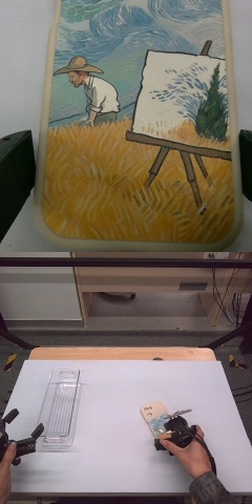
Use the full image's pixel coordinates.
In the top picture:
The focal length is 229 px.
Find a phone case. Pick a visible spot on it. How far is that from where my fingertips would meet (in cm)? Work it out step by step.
Where the fingertips would meet: pixel (131, 139), depth ≈ 11.2 cm
Phone case: pixel (138, 79), depth ≈ 9.6 cm
Forward = object depth - fingertip depth = 9.6 - 11.2 = -1.6 cm
Right of the fingertips ≈ 0.2 cm
Down from the fingertips ≈ -2.6 cm
Straight-line distance = √(forward² + right² + down²) = √((-1.6)² + 0.2² + (-2.6)²) = 3.1 cm
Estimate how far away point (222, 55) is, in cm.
9.8
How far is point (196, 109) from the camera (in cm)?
9.3
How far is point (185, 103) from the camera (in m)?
0.094
